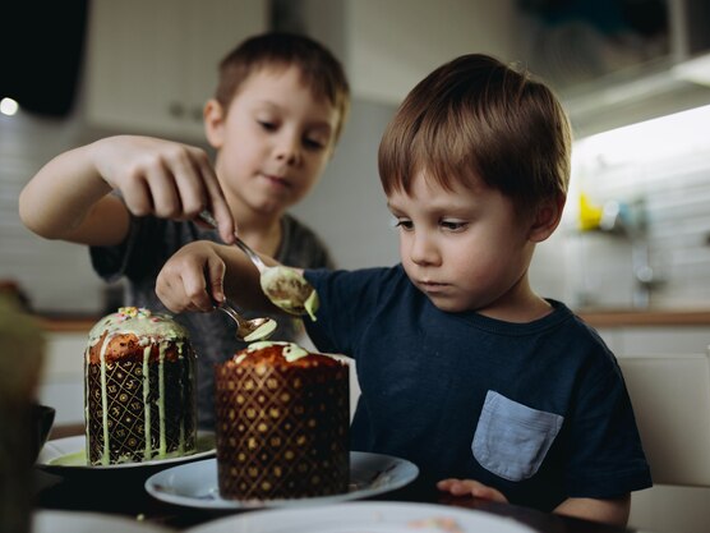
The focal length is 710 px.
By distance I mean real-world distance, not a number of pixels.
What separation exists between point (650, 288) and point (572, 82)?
933mm

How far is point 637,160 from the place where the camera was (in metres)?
3.14

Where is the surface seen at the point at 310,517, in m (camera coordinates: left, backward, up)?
(0.03, -0.42, -0.15)

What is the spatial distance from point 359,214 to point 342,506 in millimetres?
2789

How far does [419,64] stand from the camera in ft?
10.2

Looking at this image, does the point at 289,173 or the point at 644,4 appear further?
the point at 644,4

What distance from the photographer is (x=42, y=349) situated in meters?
0.33

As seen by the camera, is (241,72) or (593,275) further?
(593,275)

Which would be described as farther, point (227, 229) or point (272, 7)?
point (272, 7)

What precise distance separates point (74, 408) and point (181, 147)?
6.62 ft

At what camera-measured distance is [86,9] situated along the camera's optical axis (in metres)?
2.66

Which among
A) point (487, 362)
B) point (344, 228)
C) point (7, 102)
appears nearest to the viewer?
point (487, 362)

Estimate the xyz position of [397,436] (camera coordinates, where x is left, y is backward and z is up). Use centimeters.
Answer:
(-5, -89, -21)

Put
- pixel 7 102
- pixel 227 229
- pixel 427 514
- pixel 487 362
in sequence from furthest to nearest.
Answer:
pixel 7 102
pixel 487 362
pixel 227 229
pixel 427 514

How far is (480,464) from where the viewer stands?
2.68 ft

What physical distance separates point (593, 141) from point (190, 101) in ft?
5.94

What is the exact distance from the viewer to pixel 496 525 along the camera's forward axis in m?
0.40

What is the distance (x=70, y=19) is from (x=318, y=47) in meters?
1.54

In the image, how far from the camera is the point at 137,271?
1216 millimetres

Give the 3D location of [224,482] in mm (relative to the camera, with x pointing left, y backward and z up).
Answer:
(98, -535, -161)

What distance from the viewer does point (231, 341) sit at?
1257mm

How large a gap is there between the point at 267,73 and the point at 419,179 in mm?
650

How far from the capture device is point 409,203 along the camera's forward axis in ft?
2.72
